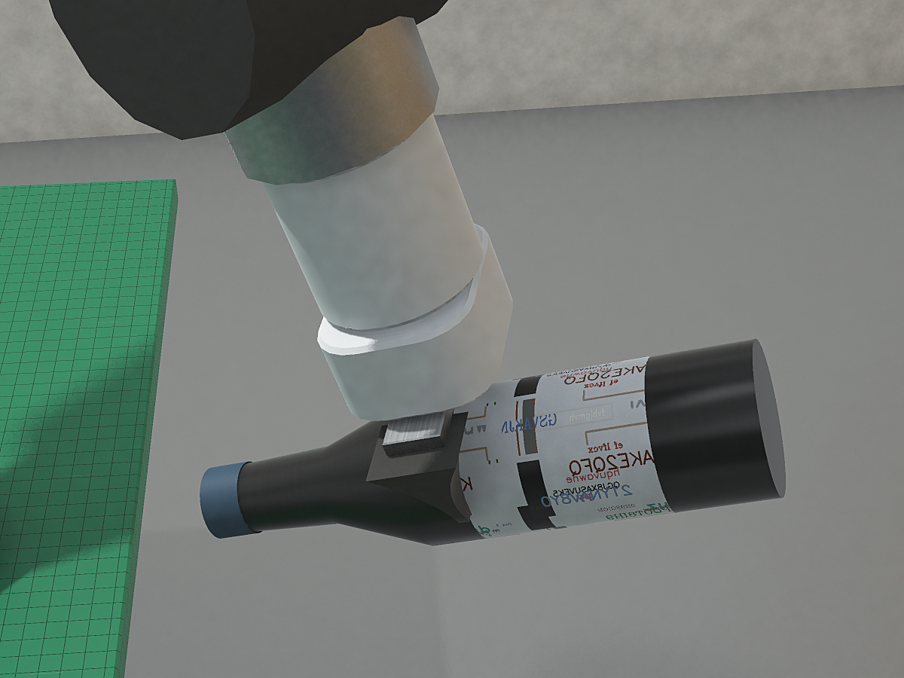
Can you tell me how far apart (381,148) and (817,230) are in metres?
2.515

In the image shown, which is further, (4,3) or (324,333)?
(4,3)

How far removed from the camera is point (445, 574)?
2214mm

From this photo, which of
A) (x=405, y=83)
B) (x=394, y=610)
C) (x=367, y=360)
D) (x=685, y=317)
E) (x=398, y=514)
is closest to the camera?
(x=405, y=83)

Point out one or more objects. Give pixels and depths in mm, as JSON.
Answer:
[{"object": "bottle", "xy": [545, 456], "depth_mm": 578}]

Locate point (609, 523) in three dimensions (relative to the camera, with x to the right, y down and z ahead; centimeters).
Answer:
(23.1, 27.2, 229.5)

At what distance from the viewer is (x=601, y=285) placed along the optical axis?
9.099 feet

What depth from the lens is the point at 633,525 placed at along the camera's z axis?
229.2 centimetres

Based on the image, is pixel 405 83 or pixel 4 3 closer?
pixel 405 83

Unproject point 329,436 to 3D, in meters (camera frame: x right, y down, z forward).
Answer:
(-0.192, 0.153, 2.451)

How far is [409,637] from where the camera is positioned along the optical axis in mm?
2121

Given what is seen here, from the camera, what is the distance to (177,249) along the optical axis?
2867 millimetres

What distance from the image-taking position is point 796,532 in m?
2.279

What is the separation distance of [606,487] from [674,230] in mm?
2379

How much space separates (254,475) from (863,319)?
2.207m

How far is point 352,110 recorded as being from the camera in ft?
1.621

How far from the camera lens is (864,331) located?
266.6 cm

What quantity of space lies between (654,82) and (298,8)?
9.521ft
